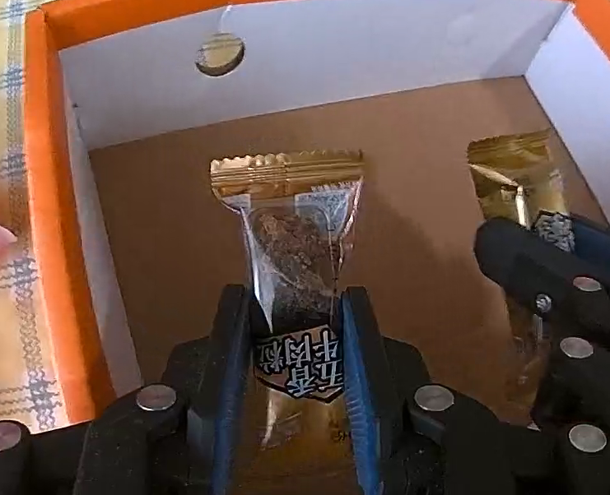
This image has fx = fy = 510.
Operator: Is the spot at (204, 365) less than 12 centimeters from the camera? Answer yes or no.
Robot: yes
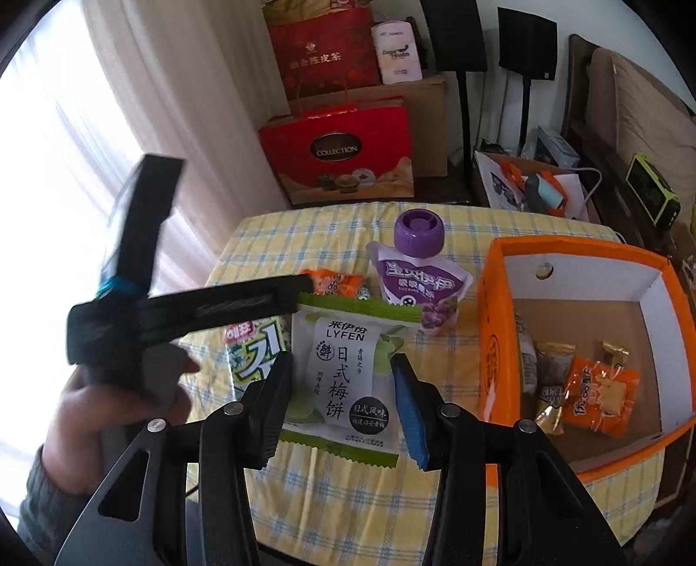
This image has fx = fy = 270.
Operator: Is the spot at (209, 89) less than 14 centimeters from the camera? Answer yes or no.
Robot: no
